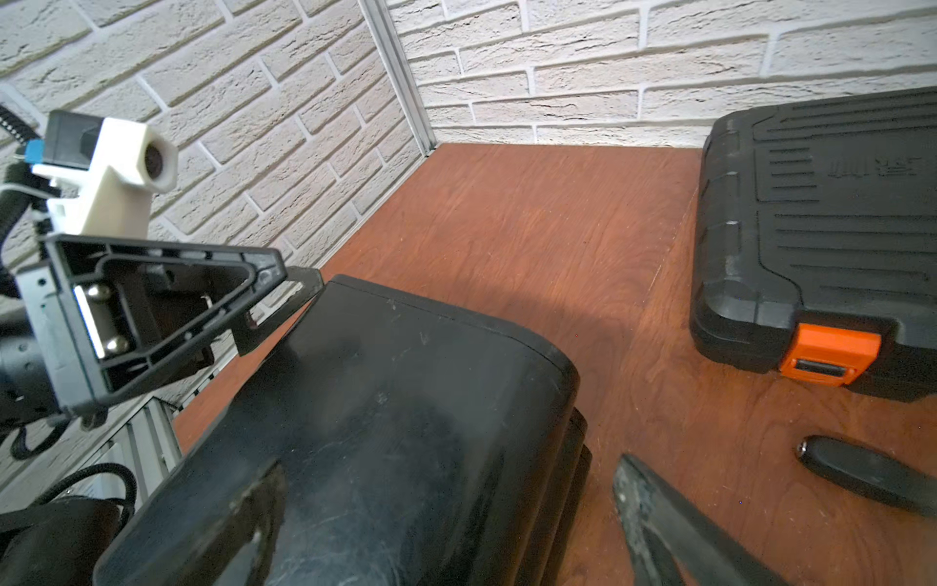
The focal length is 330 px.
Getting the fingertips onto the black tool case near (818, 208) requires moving 28.3 cm to the right, 2.5 cm up and 19.3 cm forward.
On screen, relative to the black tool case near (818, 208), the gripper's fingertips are lower.
